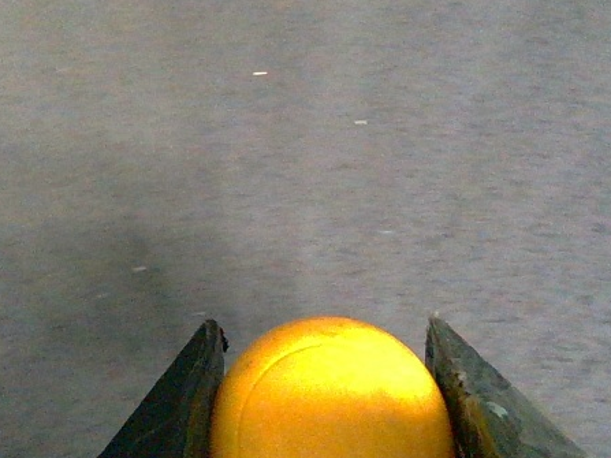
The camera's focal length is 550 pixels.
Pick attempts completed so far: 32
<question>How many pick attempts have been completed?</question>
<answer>32 pick attempts</answer>
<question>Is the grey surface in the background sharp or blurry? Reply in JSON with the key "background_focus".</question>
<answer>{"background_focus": "blurry"}</answer>
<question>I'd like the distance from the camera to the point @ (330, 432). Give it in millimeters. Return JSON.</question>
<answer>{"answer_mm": 76}</answer>
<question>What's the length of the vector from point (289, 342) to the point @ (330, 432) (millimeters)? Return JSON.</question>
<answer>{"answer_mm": 15}</answer>
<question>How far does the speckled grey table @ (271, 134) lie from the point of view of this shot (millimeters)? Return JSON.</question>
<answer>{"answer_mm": 343}</answer>
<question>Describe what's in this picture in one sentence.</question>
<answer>A rounded yellow-orange object sits between two dark gripper fingers at the bottom of the view, in front of a speckled grey surface.</answer>
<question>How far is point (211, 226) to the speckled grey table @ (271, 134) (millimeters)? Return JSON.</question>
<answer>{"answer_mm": 77}</answer>
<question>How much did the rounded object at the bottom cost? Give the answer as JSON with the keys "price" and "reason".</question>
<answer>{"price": null, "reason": "The photo doesn't show what it cost, so I can't tell."}</answer>
